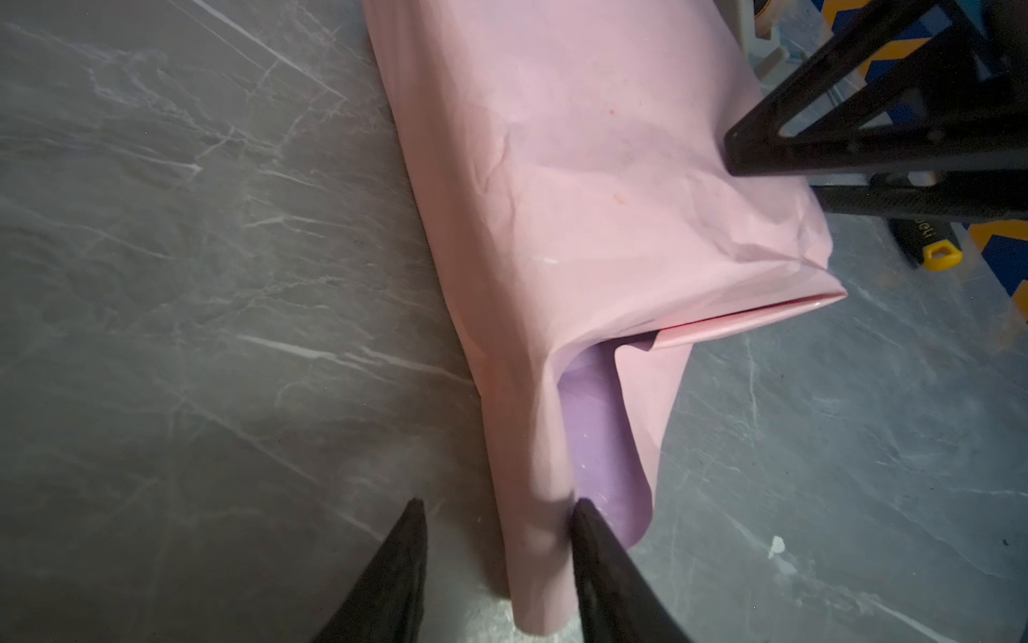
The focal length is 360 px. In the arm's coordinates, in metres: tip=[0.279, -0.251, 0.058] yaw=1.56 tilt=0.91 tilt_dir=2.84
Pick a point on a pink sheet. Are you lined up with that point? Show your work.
Pink sheet: at (608, 253)
Going straight down, the gripper lands at: (455, 510)
Gap right in the picture ≈ 0.012 m
Gap up in the picture ≈ 0.056 m
Picture right, in the arm's axes = (cos(yaw), sin(yaw)) = (cos(1.56), sin(1.56)) = (0.011, 1.000)
Picture up, in the arm's axes = (-sin(yaw), cos(yaw)) = (-1.000, 0.011)
Move = gap right · picture right + gap up · picture up = 0.012 · (0.011, 1.000) + 0.056 · (-1.000, 0.011) = (-0.056, 0.013) m
Goal = tip + move = (0.279, -0.251) + (-0.056, 0.013) = (0.223, -0.238) m
Distance to move = √((-0.056)² + 0.013²) = 0.057 m
Lined up (within 0.02 m)? 0.057 ≥ 0.02, so no
